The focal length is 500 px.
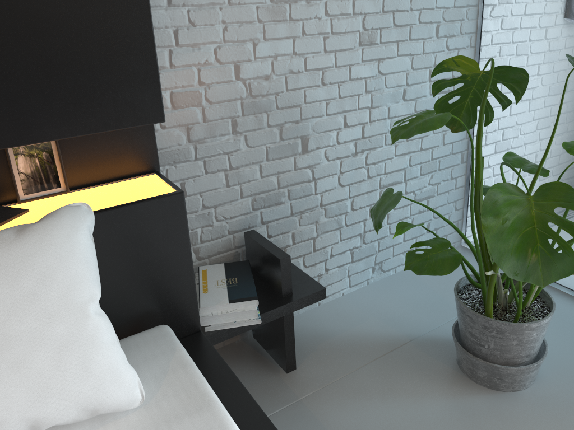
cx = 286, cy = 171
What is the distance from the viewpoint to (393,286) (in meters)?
2.22

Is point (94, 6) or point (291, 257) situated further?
point (291, 257)

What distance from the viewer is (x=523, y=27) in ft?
6.64

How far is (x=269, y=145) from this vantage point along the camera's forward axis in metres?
1.77

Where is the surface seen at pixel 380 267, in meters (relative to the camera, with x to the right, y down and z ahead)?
(0.42, 0.44, 2.25)

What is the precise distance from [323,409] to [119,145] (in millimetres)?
1031

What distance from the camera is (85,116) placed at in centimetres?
123

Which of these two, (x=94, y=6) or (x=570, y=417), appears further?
(x=570, y=417)

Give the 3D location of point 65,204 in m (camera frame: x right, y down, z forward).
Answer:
(-0.56, 0.08, 1.26)

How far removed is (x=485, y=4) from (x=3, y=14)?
1.86 m

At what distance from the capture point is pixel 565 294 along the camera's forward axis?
2099 mm

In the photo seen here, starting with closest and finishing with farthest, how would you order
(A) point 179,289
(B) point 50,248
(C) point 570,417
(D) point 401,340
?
(B) point 50,248 → (A) point 179,289 → (C) point 570,417 → (D) point 401,340

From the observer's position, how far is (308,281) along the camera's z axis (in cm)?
172

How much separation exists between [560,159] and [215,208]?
1402mm

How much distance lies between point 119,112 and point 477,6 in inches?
65.0

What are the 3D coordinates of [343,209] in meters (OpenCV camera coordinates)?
(0.23, 0.16, 2.04)

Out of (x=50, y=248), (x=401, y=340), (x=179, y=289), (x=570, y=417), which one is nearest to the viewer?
(x=50, y=248)

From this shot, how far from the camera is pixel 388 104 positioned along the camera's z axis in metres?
2.03

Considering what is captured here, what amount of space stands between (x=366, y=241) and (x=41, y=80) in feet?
4.78

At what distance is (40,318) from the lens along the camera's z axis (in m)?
0.94

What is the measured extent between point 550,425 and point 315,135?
119 centimetres

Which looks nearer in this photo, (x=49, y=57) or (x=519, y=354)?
(x=49, y=57)

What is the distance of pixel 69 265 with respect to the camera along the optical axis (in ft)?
3.31
